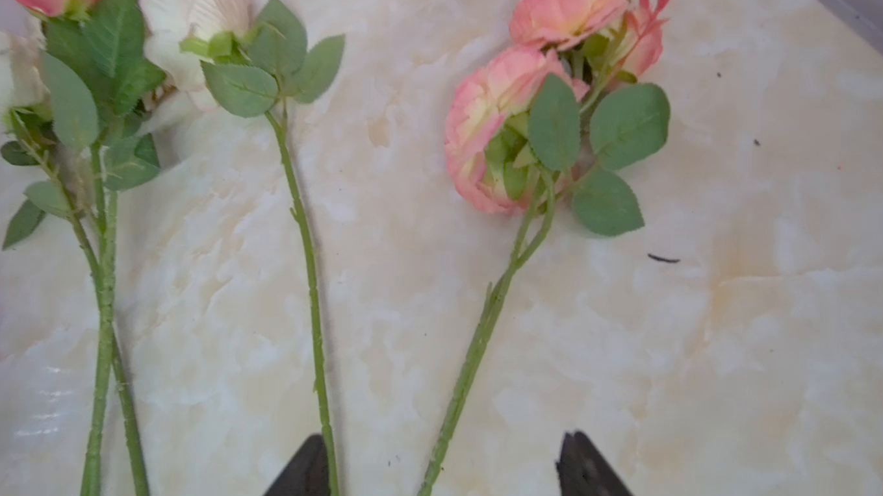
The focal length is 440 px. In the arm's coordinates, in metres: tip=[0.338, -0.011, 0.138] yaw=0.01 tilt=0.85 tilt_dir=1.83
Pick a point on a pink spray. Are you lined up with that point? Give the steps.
Pink spray: at (551, 89)
Where the gripper would land if lowered straight down: (509, 415)
Error right in the image ~ 0.032 m
Error up in the image ~ 0.129 m
Image right, in the arm's axes = (cos(yaw), sin(yaw)) = (cos(0.01), sin(0.01)) = (1.000, 0.010)
Image up, in the arm's axes = (-sin(yaw), cos(yaw)) = (-0.010, 1.000)
Move = error right * image right + error up * image up = 0.032 * (1.000, 0.010) + 0.129 * (-0.010, 1.000) = (0.031, 0.129) m
New position = tip + move = (0.338, -0.011) + (0.031, 0.129) = (0.369, 0.118) m
Length of the move = sqrt(0.031**2 + 0.129**2) = 0.133 m
Lined up (within 0.02 m)? 0.133 >= 0.02, so no
